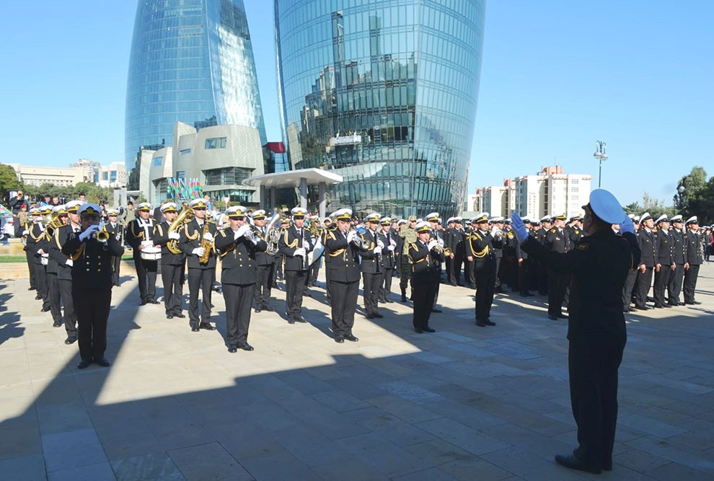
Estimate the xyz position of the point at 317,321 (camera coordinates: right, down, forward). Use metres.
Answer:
(-0.75, 1.55, 10.01)

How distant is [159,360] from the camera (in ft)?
22.9

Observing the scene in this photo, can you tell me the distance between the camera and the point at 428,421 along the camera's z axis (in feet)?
16.0

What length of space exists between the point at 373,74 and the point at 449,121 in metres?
11.1

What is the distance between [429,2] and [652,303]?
2168 inches

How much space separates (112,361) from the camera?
6.91 metres

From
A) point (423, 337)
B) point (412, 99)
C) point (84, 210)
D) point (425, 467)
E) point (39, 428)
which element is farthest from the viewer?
point (412, 99)

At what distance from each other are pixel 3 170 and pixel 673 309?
77.8 m

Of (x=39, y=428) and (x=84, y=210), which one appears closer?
(x=39, y=428)

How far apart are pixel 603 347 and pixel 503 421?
1.48m

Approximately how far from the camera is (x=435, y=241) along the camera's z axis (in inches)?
377

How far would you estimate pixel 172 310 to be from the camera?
1013 centimetres

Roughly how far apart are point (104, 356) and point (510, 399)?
5312 mm

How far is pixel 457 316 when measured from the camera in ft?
35.1

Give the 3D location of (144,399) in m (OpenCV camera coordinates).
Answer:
(-2.19, 1.63, 5.42)

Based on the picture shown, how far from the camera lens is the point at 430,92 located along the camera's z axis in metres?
61.0

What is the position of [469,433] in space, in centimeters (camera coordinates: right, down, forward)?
(99, 168, 461)

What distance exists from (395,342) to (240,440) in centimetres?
419

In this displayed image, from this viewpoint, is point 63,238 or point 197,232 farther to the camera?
point 197,232

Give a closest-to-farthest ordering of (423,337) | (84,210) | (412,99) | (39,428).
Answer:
(39,428), (84,210), (423,337), (412,99)

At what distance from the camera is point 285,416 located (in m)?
4.95

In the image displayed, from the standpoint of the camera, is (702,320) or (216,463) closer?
(216,463)

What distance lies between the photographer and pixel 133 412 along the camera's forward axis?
503 cm
